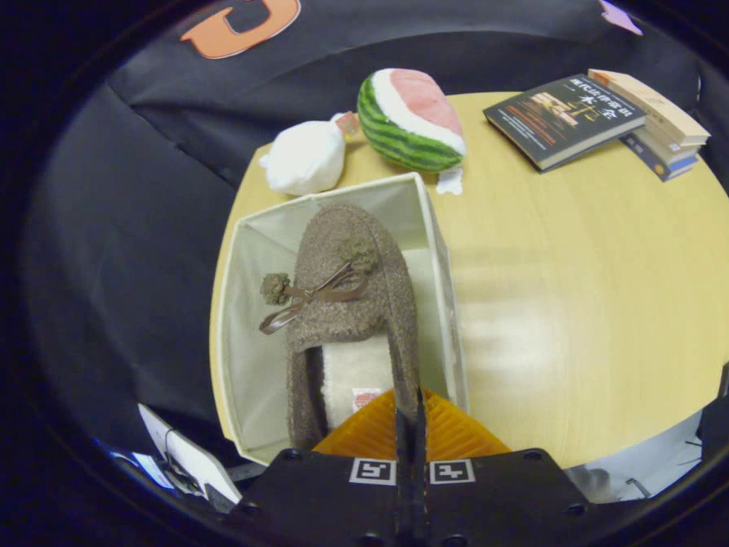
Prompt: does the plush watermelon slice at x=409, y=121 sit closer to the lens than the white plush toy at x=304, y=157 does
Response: yes

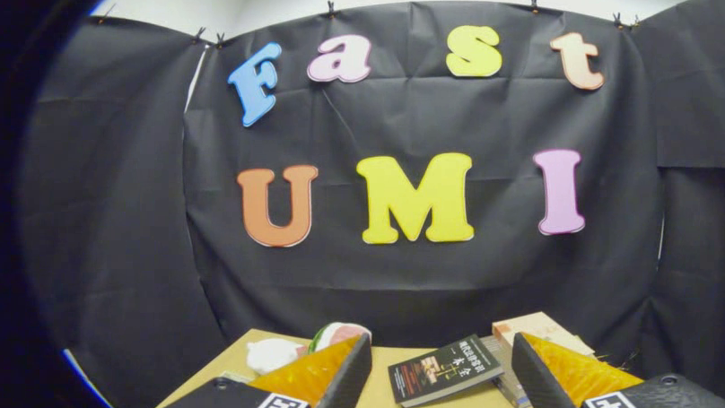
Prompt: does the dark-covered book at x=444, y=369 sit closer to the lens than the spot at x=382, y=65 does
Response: yes

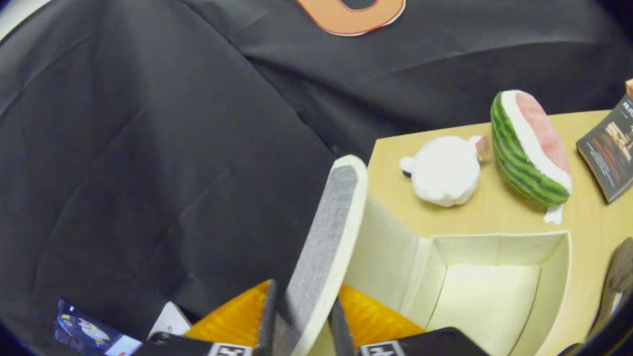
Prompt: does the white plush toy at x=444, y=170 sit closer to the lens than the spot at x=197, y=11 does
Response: yes

